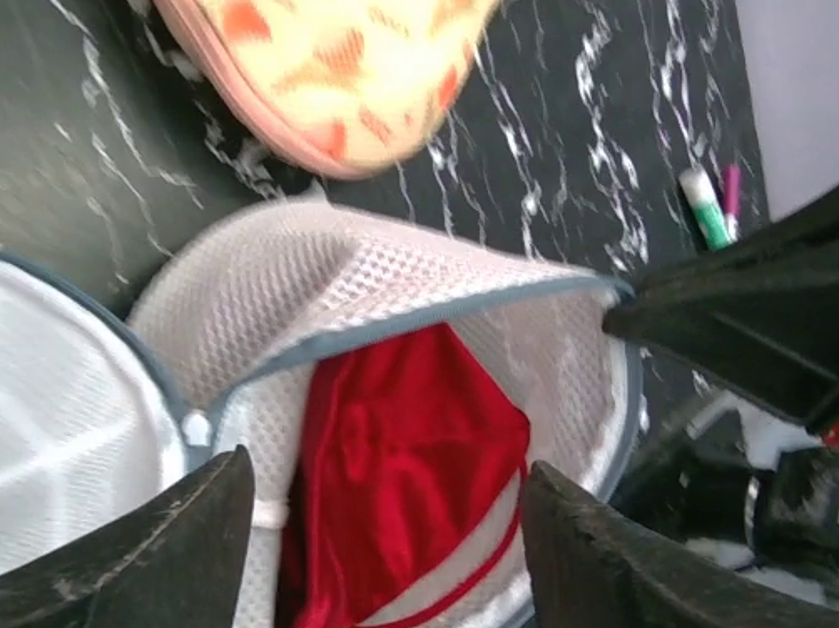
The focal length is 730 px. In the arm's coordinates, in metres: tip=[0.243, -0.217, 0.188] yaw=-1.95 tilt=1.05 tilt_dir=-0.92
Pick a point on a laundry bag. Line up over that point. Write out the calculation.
Laundry bag: at (323, 303)
Where the gripper would land: (171, 429)
Gap right in the image ≈ 0.035 m
Gap up in the image ≈ 0.039 m
Image right, in the arm's axes = (cos(yaw), sin(yaw)) = (cos(-1.95), sin(-1.95)) = (-0.370, -0.929)
Image up, in the arm's axes = (-sin(yaw), cos(yaw)) = (0.929, -0.370)
Move = gap right × image right + gap up × image up = 0.035 × (-0.370, -0.929) + 0.039 × (0.929, -0.370) = (0.023, -0.047) m
Goal = tip + move = (0.243, -0.217) + (0.023, -0.047) = (0.266, -0.264) m
Length of the move = √(0.023² + (-0.047)²) = 0.052 m
Lined up before the move (within 0.02 m)? 0.052 ≥ 0.02, so no
